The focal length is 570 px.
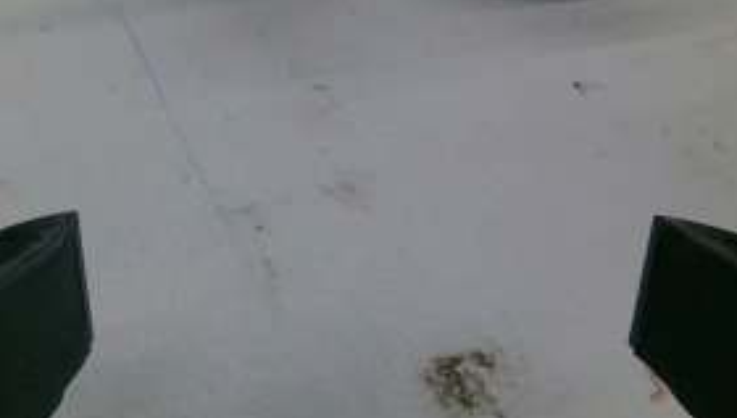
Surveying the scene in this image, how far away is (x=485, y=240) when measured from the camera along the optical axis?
0.195 m

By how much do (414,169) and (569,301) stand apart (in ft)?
0.222

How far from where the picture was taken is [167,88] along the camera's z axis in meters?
0.217

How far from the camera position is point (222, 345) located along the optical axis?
0.154 metres

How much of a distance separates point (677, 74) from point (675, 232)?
22.1 centimetres

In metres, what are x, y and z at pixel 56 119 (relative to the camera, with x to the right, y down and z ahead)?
(-0.113, -0.033, 0.196)

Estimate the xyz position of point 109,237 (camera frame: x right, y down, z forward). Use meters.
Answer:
(-0.080, 0.009, 0.169)

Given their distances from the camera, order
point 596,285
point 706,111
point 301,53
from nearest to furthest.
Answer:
point 596,285
point 301,53
point 706,111

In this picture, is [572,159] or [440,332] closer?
[440,332]

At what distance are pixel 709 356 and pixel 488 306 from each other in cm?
9.3

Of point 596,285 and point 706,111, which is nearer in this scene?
point 596,285

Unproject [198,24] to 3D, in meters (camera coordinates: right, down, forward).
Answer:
(-0.076, -0.082, 0.247)

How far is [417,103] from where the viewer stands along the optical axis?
236 millimetres

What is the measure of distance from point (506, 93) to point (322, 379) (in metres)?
0.153

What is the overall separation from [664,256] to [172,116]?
0.556 ft

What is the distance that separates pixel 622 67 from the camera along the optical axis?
27.8 centimetres

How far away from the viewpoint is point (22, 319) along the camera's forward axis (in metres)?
0.067

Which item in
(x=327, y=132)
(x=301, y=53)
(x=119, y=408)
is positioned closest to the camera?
(x=119, y=408)

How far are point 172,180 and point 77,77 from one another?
0.068 meters

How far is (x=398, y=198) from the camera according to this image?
201mm

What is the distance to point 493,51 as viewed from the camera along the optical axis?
0.887ft

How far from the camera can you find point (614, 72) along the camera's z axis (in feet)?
0.899

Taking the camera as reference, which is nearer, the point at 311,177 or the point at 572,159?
the point at 311,177
